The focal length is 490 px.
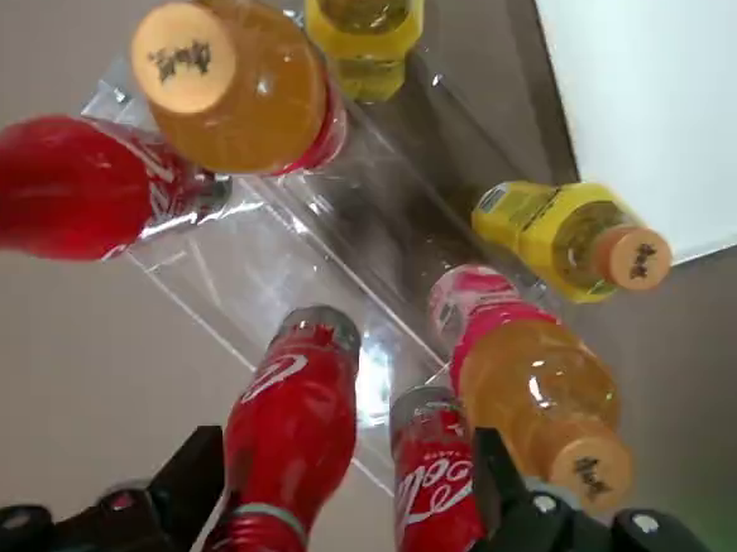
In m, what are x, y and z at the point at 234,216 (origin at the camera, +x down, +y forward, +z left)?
(-0.036, 0.295, 0.080)

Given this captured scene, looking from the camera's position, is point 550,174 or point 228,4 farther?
point 550,174

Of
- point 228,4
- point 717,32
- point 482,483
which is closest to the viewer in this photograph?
point 482,483

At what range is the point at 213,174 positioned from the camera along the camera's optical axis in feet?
0.84

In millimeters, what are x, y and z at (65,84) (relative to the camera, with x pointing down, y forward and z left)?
(-161, 412, 253)

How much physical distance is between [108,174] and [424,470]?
0.18 meters

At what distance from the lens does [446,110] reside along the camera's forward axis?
16.36 inches

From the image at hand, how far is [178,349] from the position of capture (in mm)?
461

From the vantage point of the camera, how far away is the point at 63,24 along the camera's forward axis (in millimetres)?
402

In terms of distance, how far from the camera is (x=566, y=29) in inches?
15.68

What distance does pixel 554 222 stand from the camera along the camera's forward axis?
0.863 ft

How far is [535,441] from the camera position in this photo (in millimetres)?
176

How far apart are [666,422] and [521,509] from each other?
18.43 inches

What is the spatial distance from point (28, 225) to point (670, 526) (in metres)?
0.17

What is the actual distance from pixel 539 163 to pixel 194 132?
0.33m

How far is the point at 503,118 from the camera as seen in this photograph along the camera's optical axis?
41.7 cm

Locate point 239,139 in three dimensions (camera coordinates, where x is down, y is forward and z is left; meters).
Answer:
(-0.047, 0.168, 0.044)

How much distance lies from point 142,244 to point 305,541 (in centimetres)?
12.9

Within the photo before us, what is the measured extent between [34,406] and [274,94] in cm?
46.7

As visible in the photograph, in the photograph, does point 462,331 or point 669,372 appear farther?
point 669,372

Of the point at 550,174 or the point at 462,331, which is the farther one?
the point at 550,174

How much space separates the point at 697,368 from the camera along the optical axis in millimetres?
460

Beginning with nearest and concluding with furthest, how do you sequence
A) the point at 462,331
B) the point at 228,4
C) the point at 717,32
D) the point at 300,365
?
the point at 228,4
the point at 300,365
the point at 462,331
the point at 717,32
